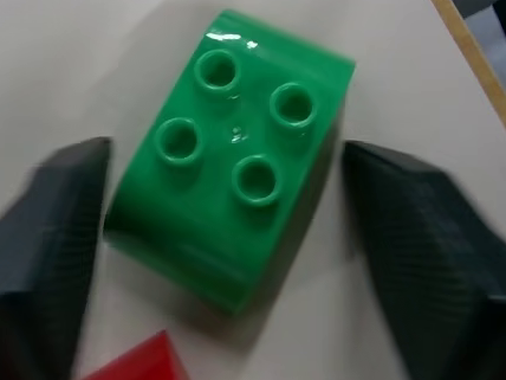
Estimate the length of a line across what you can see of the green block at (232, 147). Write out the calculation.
Physical size ≈ 5.4 cm
Endpoints: (171, 278), (286, 34)
Apparent size = √((286 - 171)² + (278 - 34)²) = 270 px
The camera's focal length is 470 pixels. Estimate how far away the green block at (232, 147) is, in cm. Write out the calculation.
Distance from the camera = focal length · physical size / apparent size = 470 · 5.4 / 270 = 9.4 cm
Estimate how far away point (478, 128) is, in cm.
9.9
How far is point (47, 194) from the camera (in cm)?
7.2
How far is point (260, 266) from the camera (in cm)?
8.5
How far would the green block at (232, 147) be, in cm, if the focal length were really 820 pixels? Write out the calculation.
Distance from the camera = focal length · physical size / apparent size = 820 · 5.4 / 270 = 16.4 cm
